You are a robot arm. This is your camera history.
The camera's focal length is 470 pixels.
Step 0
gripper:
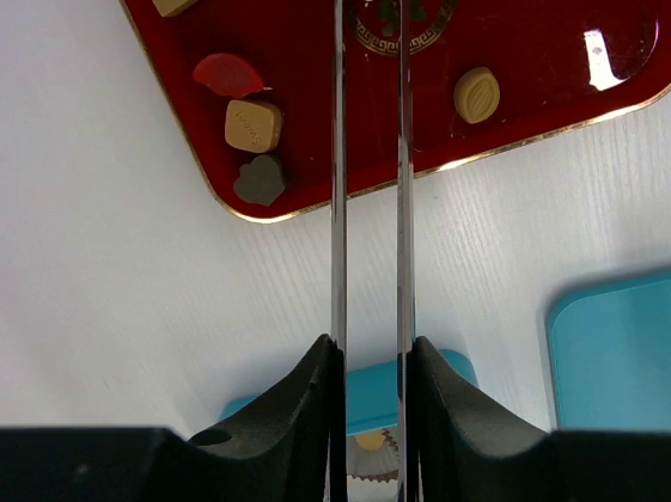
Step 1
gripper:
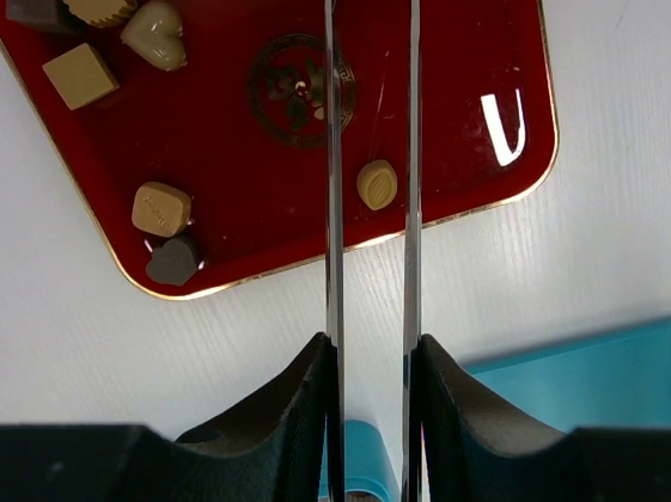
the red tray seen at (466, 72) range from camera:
24.2 cm
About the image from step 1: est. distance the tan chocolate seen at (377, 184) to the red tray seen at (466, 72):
7.4 cm
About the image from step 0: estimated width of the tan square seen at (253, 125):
2.8 cm
